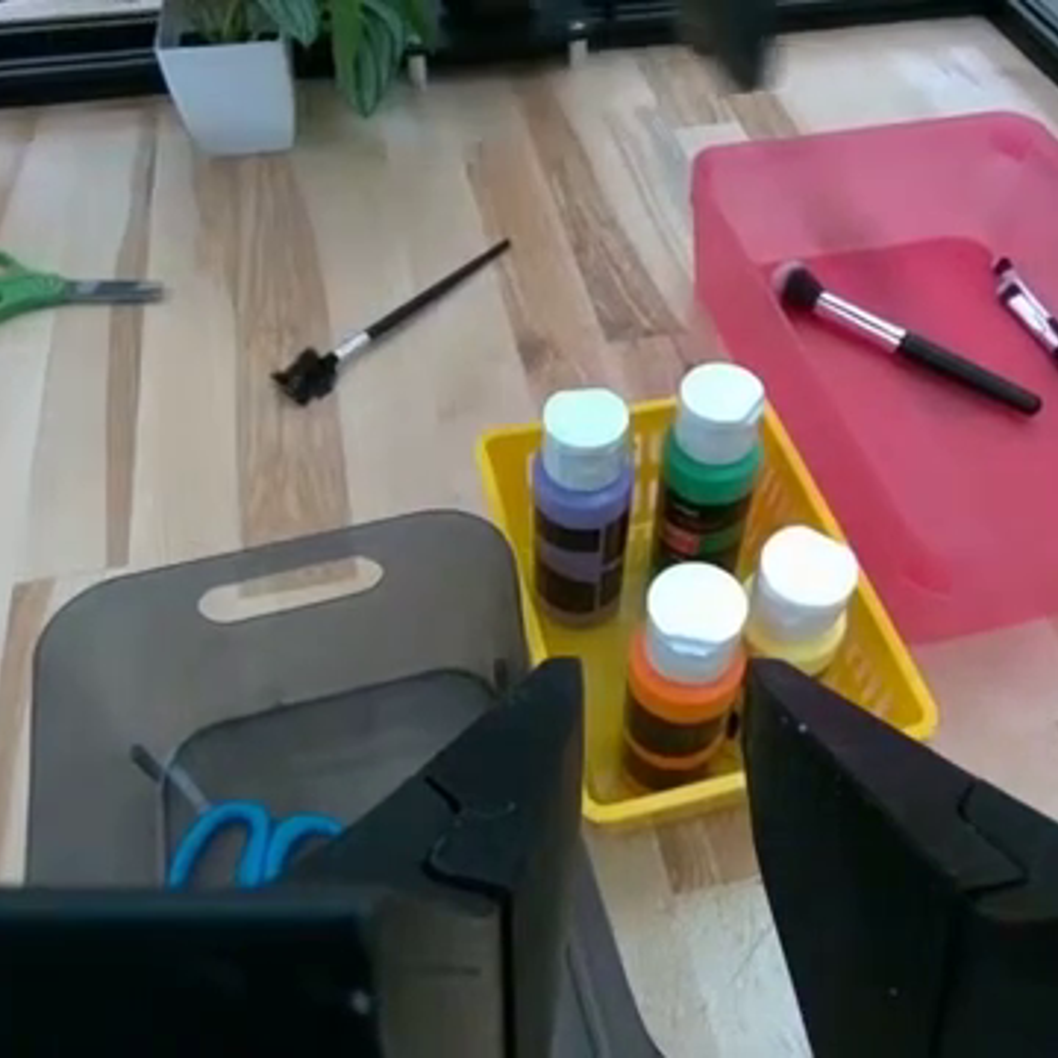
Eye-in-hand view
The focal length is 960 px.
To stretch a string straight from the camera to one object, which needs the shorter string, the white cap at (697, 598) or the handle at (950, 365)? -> the white cap
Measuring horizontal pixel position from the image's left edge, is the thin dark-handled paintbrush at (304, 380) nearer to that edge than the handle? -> yes
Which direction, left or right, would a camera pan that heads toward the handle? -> right
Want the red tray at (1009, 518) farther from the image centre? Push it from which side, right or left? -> left
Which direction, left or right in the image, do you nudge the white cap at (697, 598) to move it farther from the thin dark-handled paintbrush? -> right
